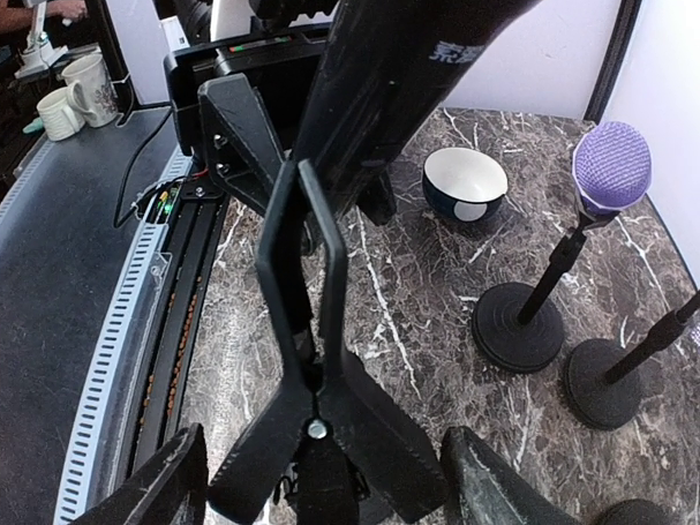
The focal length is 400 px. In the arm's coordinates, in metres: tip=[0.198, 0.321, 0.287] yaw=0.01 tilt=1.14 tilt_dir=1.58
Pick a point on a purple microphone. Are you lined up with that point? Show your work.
Purple microphone: pixel (516, 322)
Where the gripper would land, going straight down: (323, 449)
Gap right in the image ≈ 0.208 m
Gap up in the image ≈ 0.168 m
Image right, in the arm's axes = (cos(yaw), sin(yaw)) = (cos(0.01), sin(0.01)) = (1.000, 0.010)
Image up, in the arm's axes = (-sin(yaw), cos(yaw)) = (-0.010, 1.000)
Move = gap right * image right + gap up * image up = 0.208 * (1.000, 0.010) + 0.168 * (-0.010, 1.000) = (0.206, 0.170) m
Goal = tip + move = (0.198, 0.321) + (0.206, 0.170) = (0.404, 0.491) m
Distance to move = sqrt(0.206^2 + 0.170^2) = 0.267 m
Lined up (within 0.02 m)? 0.267 >= 0.02, so no
